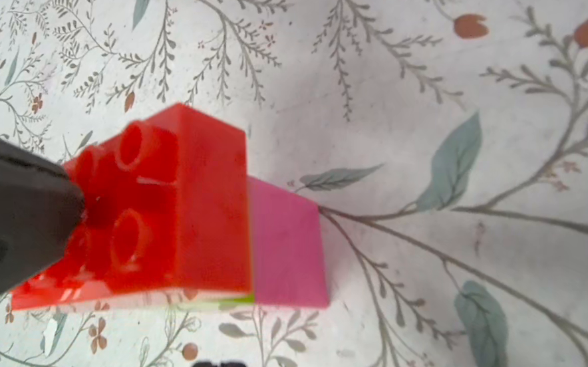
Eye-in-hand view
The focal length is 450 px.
### Does the spot at pixel (369, 136) lie beyond 29 cm of the camera? Answer yes or no.
no

### Where along the depth axis is the spot at pixel (218, 112), counting from the camera? Round it.
roughly 19 cm

### Distance from camera to the spot at pixel (428, 185): does it exceed 9.3 cm? Answer yes or no.
yes

### What distance is the spot at pixel (461, 52) from the camera at? Round it.
roughly 14 cm

### Pick the nearer of the spot at pixel (175, 30) and the spot at pixel (81, 45).
the spot at pixel (175, 30)

### How much distance separates the camera from the spot at pixel (8, 241)? Round it.
roughly 7 cm

